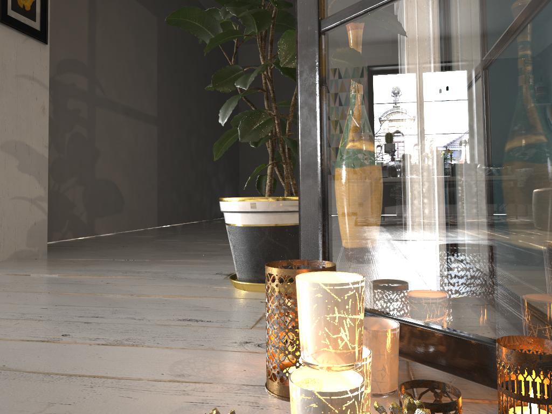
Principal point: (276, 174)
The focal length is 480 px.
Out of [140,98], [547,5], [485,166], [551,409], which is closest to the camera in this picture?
[551,409]

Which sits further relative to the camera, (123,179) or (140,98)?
(140,98)

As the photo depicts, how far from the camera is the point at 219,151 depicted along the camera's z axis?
174 centimetres

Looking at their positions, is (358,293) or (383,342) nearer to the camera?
(358,293)

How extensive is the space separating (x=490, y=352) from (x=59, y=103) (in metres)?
3.49

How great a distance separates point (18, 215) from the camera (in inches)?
97.3

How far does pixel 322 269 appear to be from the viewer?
0.69m

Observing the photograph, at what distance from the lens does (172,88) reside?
5556 millimetres

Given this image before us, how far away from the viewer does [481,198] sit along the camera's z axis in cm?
72

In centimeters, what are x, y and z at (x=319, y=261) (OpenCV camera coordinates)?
(7, 14, 78)

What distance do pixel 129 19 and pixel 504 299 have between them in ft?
15.0

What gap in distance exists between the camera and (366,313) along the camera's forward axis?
89 cm

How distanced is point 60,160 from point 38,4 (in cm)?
124

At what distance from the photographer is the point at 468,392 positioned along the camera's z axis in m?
0.70

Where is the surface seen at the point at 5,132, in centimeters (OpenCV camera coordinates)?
(-136, -21, 240)

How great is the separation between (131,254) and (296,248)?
139 cm

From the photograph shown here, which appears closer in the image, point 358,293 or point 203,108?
point 358,293

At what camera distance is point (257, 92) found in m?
8.31

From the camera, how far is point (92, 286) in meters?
1.61

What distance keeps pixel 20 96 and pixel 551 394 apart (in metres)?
2.65

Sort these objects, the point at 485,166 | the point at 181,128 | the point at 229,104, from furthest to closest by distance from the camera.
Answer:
the point at 181,128 → the point at 229,104 → the point at 485,166

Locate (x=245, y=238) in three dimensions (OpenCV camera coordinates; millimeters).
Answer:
(-95, 200, 1491)

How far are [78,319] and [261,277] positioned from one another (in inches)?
21.4
